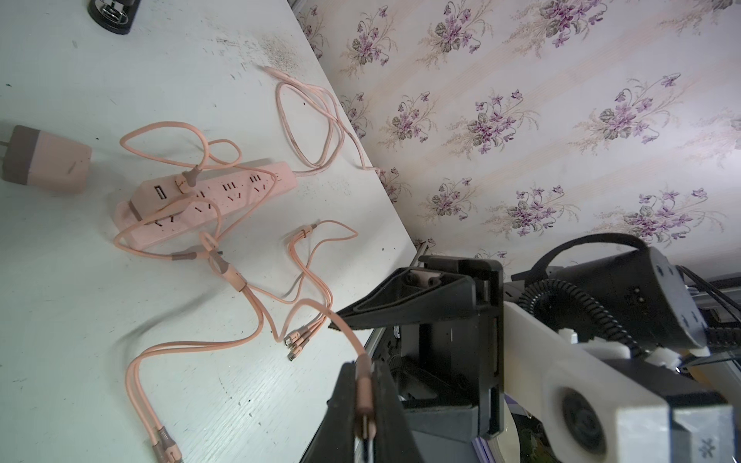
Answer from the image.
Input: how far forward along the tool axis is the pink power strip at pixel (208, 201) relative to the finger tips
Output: About 22.3 cm, forward only.
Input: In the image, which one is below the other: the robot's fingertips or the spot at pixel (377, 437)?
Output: The spot at pixel (377, 437) appears below the robot's fingertips in the image.
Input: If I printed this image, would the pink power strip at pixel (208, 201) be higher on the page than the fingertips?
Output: Yes.
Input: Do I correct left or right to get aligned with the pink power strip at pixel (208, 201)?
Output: Should be left.
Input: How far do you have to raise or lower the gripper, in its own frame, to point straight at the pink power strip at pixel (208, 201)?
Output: Shift 2.3 cm down.
